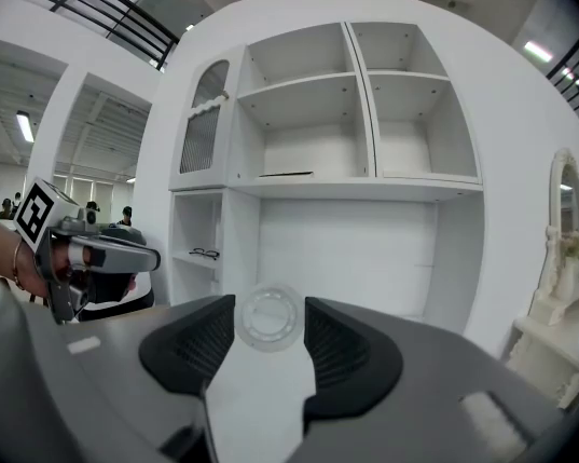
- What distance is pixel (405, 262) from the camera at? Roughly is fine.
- 0.54 meters
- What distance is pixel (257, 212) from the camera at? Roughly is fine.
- 0.66 meters
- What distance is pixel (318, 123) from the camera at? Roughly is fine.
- 0.60 meters
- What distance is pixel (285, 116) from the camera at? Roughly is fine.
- 0.55 meters
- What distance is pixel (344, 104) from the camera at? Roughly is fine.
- 0.47 meters
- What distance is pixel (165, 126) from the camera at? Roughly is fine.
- 0.95 meters
